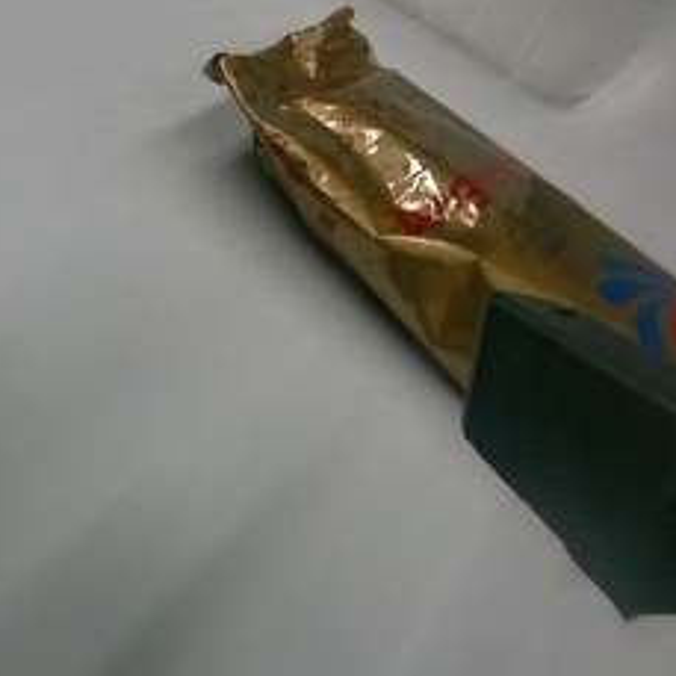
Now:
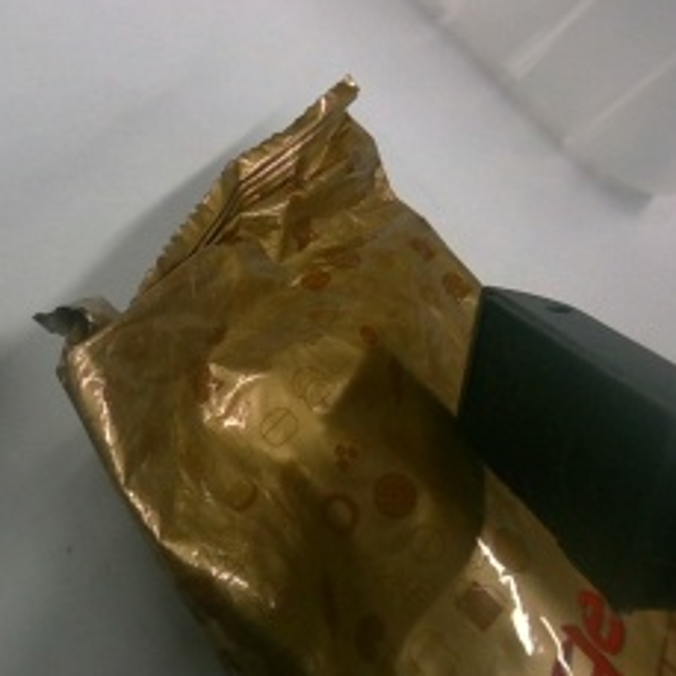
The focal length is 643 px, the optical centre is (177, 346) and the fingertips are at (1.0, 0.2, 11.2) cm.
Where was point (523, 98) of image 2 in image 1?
[477, 51]
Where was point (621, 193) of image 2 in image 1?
[555, 100]
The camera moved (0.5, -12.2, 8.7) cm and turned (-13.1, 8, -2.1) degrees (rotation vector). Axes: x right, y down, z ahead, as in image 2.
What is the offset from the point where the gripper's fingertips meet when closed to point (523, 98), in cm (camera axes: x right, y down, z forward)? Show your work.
Match in image 1: (477, 51)
Lens distortion: small
Without the rotation = (477, 51) rotated by (13.1, -8, 2.1) degrees = (421, -115)
Disparity in y = -115 - 98 = -213 px
Pixels from centre = -115 - 346 = -461 px
Depth = (focal length * move down - pixels from centre * move ahead) / disparity = (643 * (-12.2) - (-461) * 8.7) / (-213) = (-7844.6 - (-4010.7)) / (-213) = -3833.9 / (-213) = 18.0 cm
Right of the camera = (x - centre x) * depth / focal length = (523 - 177) * 18.0 / 643 = 9.7 cm
Down from the camera = (y - centre y) * depth / focal length = (98 - 346) * 18.0 / 643 = -6.9 cm
From the fingertips = (right, down, depth) - fingertips = (9.7, -6.9, 18.0) - (1.0, 0.2, 11.2) = (8.7, -7.1, 6.8) cm
Between the fingers? no
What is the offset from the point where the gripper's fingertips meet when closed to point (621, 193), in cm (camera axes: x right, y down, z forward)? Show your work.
Match in image 1: (555, 100)
Lens distortion: small
Without the rotation = (555, 100) rotated by (13.1, -8, 2.1) degrees = (490, -47)
Disparity in y = -47 - 193 = -240 px
Pixels from centre = -47 - 346 = -393 px
Depth = (focal length * move down - pixels from centre * move ahead) / disparity = (643 * (-12.2) - (-393) * 8.7) / (-240) = (-7844.6 - (-3419.1)) / (-240) = -4425.5 / (-240) = 18.4 cm
Right of the camera ~ 12.9 cm
Down from the camera ~ -4.4 cm
From the fingertips = (right, down, depth) - fingertips = (12.9, -4.4, 18.4) - (1.0, 0.2, 11.2) = (11.9, -4.6, 7.2) cm
Between the fingers? no
